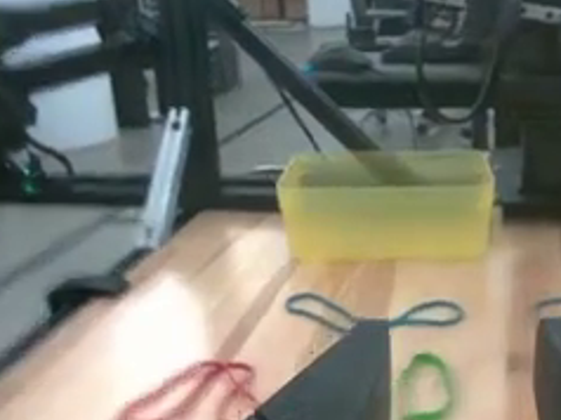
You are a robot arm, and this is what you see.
> How long is the yellow translucent bin?
a) 0.063 m
b) 0.294 m
c) 0.176 m
d) 0.106 m
c
